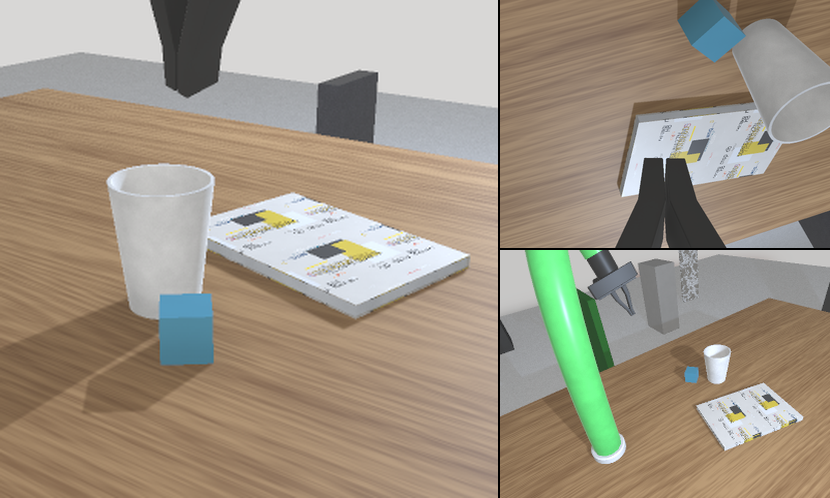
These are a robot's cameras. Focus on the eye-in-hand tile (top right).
- You're trying to reach the cube @ [711, 28]. Move left or right?
= right
- What is the lateral distance, with direction, from the gripper tips to the book @ [701, 144], in inches?
= 3.0 right
- How far back from the lens is the cube @ [711, 28], in inches? Digits only.
= 15.2
- Hey, is the cup @ [787, 77] within 23 inches of your fingertips right now? (yes/no)
= yes
- How far ahead along the tool axis is the book @ [701, 144] from the TCP, in inches? Digits only.
= 13.2
